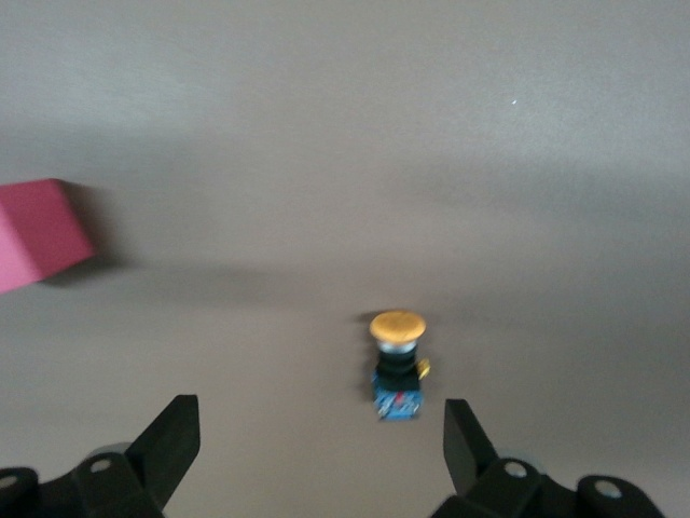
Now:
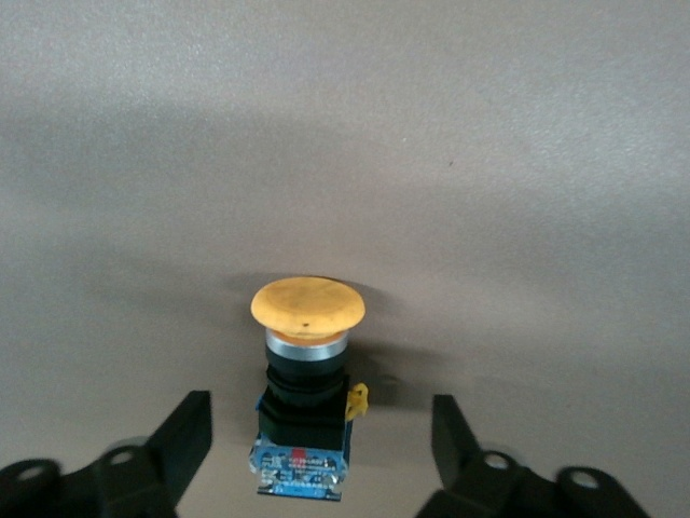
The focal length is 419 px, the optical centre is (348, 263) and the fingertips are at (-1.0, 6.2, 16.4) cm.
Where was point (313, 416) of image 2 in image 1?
[403, 377]
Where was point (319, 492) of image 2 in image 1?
[408, 416]
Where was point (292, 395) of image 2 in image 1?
[392, 368]
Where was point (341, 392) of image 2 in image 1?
[415, 365]
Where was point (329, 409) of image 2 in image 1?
[411, 373]
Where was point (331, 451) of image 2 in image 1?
[415, 391]
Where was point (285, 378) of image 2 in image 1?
[389, 360]
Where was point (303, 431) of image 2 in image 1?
[399, 385]
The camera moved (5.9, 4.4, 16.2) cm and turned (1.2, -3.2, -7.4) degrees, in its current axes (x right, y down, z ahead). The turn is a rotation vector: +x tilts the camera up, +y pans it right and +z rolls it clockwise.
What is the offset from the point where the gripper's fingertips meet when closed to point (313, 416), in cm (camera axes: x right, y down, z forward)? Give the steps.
Same point in image 1: (403, 377)
Lens distortion: small
Corrected for the turn = (403, 377) rotated by (-1.2, 3.2, 7.4) degrees = (411, 395)
Parallax in x = 411 - 313 = 98 px
Pixels from centre = 411 - 348 = 63 px
Depth = (focal length · move right - pixels from centre · move ahead) / parallax = (419 · 5.9 - 63 · 16.2) / 98 = (2472.1 - 1020.6) / 98 = 1451.5 / 98 = 14.8 cm
Right of the camera = (x - centre x) · depth / focal length = (313 - 348) · 14.8 / 419 = -1.2 cm
Down from the camera = (y - centre y) · depth / focal length = (416 - 263) · 14.8 / 419 = 5.4 cm
From the fingertips = (right, down, depth) - fingertips = (-1.2, 5.4, 14.8) - (-1.0, 6.2, 16.4) = (-0.2, -0.8, -1.6) cm
Between the fingers? yes
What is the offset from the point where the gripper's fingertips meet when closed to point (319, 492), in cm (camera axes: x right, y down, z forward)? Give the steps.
Same point in image 1: (408, 416)
Lens distortion: small
Corrected for the turn = (408, 416) rotated by (-1.2, 3.2, 7.4) degrees = (411, 435)
Parallax in x = 411 - 319 = 92 px
Pixels from centre = 411 - 348 = 63 px
Depth = (focal length · move right - pixels from centre · move ahead) / parallax = (419 · 5.9 - 63 · 16.2) / 92 = (2472.1 - 1020.6) / 92 = 1451.5 / 92 = 15.8 cm
Right of the camera = (x - centre x) · depth / focal length = (319 - 348) · 15.8 / 419 = -1.1 cm
Down from the camera = (y - centre y) · depth / focal length = (492 - 263) · 15.8 / 419 = 8.6 cm
From the fingertips = (right, down, depth) - fingertips = (-1.1, 8.6, 15.8) - (-1.0, 6.2, 16.4) = (-0.1, 2.4, -0.6) cm
Between the fingers? no
